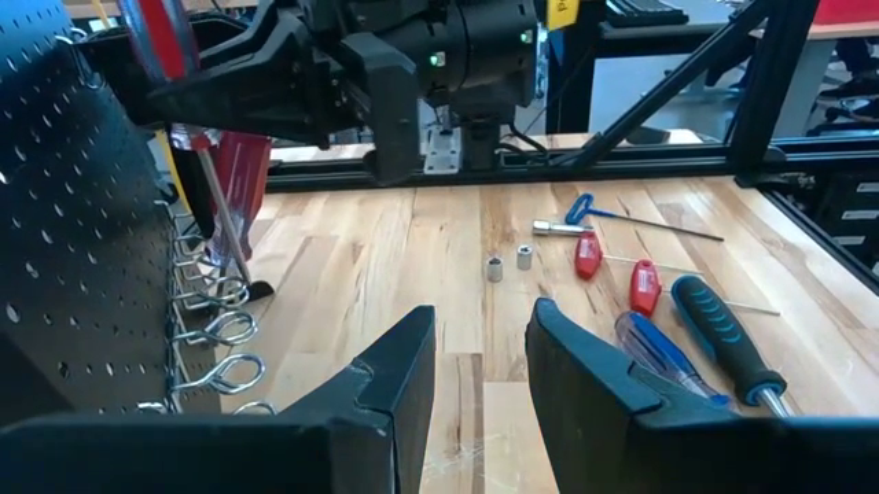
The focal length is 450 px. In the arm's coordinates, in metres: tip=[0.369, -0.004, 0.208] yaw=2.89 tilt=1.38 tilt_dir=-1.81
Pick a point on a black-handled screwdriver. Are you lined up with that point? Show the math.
Black-handled screwdriver: at (716, 328)
Spot straight below the gripper: below the picture
Error right in the picture ≈ 0.190 m
Error up in the picture ≈ 0.182 m
Picture right, in the arm's axes = (cos(yaw), sin(yaw)) = (cos(2.89), sin(2.89)) = (-0.969, 0.249)
Picture up, in the arm's axes = (-sin(yaw), cos(yaw)) = (-0.249, -0.969)
Move = error right × picture right + error up × picture up = 0.190 × (-0.969, 0.249) + 0.182 × (-0.249, -0.969) = (-0.229, -0.129) m
New position = tip + move = (0.369, -0.004) + (-0.229, -0.129) = (0.140, -0.133) m
Distance to move = √((-0.229)² + (-0.129)²) = 0.263 m
Lined up (within 0.02 m)? 0.263 ≥ 0.02, so no
